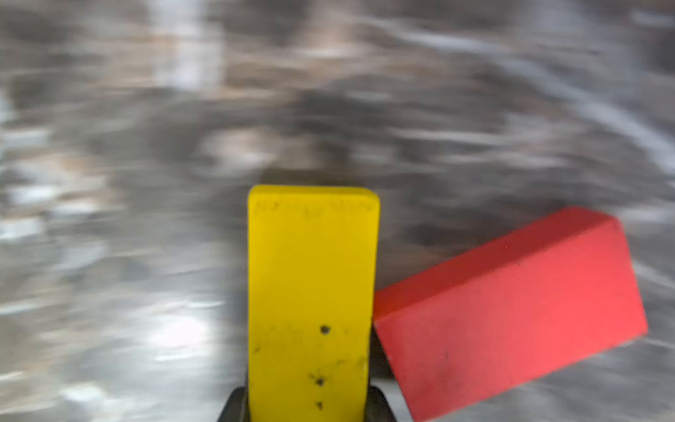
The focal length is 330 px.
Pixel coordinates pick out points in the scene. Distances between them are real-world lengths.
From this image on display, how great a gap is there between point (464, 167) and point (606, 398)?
0.267ft

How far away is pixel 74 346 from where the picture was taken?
9.0 centimetres

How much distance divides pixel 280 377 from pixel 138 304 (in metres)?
0.05

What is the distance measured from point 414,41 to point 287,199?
0.05m

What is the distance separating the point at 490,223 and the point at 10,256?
0.13 metres

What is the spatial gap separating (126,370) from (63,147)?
61 mm

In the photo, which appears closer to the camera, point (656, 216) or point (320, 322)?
point (320, 322)

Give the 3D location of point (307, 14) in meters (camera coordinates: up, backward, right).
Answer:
(0.045, -0.081, -0.008)

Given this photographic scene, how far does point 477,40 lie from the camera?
8.6 centimetres

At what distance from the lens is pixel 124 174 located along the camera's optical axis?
8.3 cm

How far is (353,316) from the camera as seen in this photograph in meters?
0.08

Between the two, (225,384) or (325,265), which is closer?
(325,265)

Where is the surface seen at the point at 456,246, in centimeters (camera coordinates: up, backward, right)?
(-0.9, -9.7, 3.2)

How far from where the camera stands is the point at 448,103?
0.09m

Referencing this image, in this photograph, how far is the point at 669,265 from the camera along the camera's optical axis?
0.341ft

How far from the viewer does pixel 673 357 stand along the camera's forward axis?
0.361 ft

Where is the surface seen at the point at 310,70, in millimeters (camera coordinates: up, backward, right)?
(33, -83, -7)

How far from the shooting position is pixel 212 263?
8.9 centimetres

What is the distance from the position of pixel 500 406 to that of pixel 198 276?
3.82 inches

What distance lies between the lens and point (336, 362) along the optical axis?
0.08 metres
